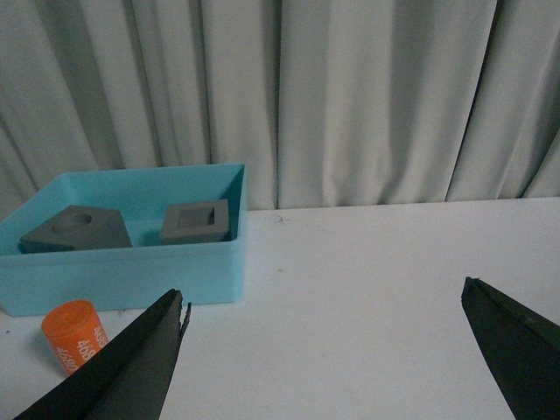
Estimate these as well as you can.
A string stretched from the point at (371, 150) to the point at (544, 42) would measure 28 centimeters.
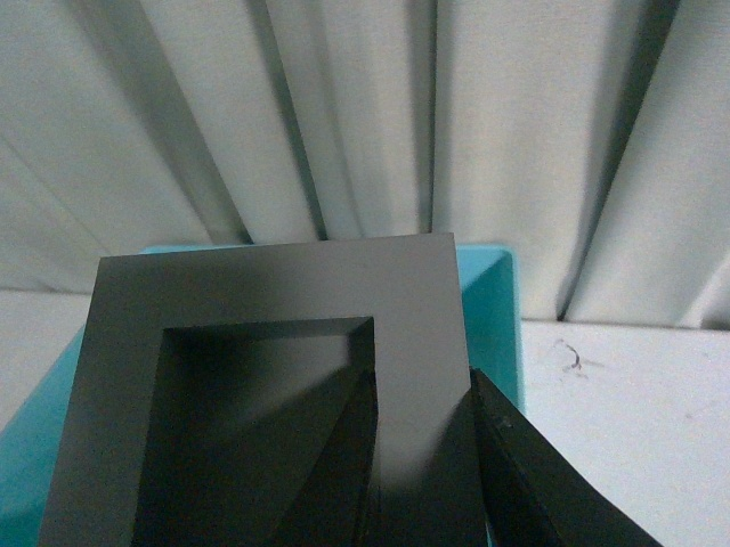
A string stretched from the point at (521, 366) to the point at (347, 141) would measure 17 centimeters.
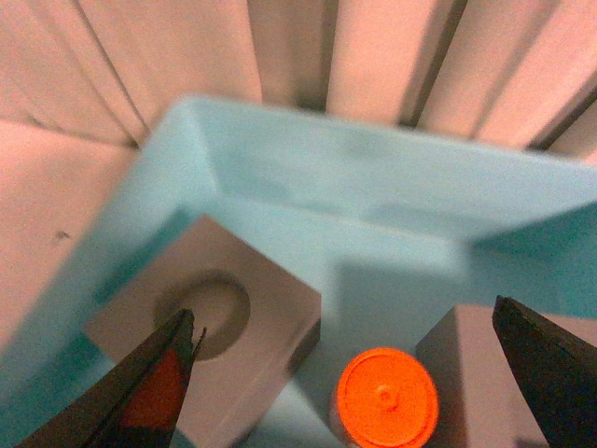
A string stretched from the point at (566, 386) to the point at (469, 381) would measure 11 centimeters.
